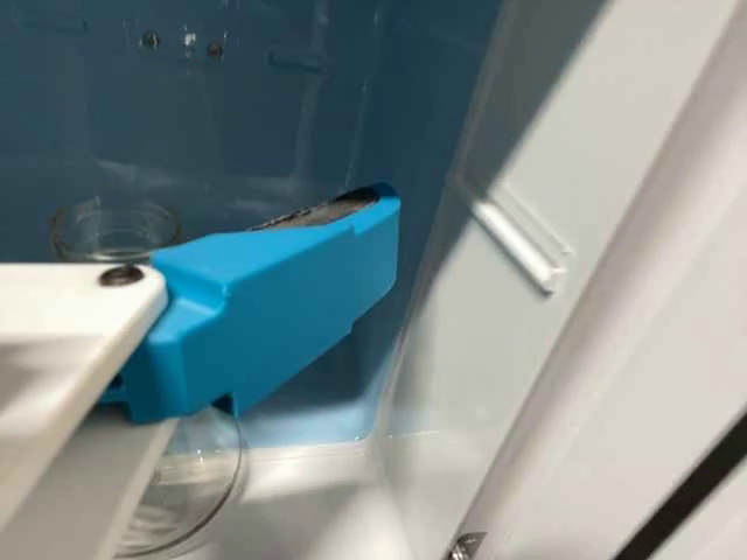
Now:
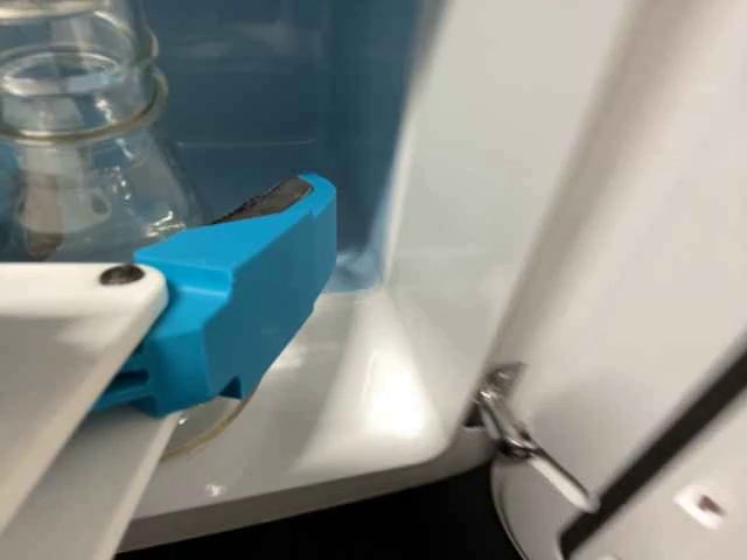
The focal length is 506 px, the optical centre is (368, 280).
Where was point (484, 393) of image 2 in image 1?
[454, 554]
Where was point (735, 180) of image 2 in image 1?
[612, 445]
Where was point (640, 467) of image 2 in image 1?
out of view
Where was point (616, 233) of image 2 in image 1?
[547, 456]
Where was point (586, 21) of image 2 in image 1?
[524, 336]
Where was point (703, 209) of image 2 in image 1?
[596, 456]
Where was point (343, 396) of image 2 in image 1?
[335, 541]
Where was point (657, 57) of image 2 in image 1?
[565, 364]
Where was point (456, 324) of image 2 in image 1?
[435, 494]
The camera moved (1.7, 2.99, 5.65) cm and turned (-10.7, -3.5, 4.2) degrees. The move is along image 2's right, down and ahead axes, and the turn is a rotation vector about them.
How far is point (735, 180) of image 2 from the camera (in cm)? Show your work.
Match in image 1: (612, 445)
Lens distortion: small
Without the rotation = (612, 445) rotated by (10.7, 3.5, -4.2) degrees = (649, 330)
Shift in y = 330 - 180 = 150 px
Pixels from centre = 330 - 280 = 50 px
Depth = (focal length * move down - pixels from centre * move ahead) / shift = (506 * 2.99 - 50 * 5.65) / 150 = (1512.94 - 282.5) / 150 = 1230.44 / 150 = 8.2 cm
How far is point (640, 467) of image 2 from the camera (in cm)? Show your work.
Match in image 1: out of view, so can't triangulate
Depth by eye: about 12.3 cm
